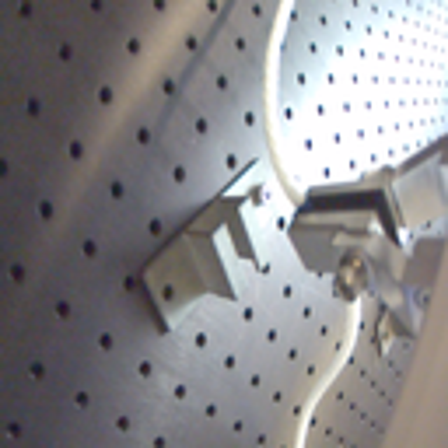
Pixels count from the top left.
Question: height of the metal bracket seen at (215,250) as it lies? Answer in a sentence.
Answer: Its top is 0.029 metres up.

